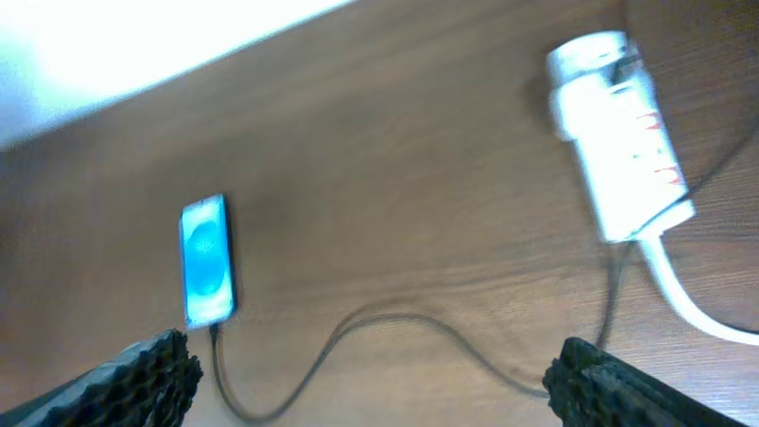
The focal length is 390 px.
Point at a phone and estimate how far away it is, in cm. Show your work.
Location: (204, 230)
Endpoints: (202, 200), (211, 322)
Size in the image = sqrt((211 - 202)^2 + (322 - 200)^2) = 122 px
Real size: about 16.1 cm
Depth = focal length * real size / size in the image = 390 * 16.1 / 122 = 51.5 cm
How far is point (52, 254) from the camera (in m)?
0.610
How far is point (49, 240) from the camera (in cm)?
62.0
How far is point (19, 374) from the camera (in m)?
0.569
